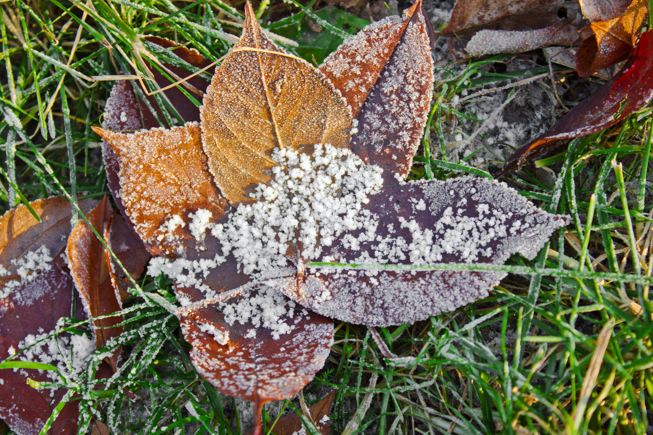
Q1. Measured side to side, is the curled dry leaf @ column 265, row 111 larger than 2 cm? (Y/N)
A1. Y

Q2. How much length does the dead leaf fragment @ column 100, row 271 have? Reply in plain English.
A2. around 4.5 cm

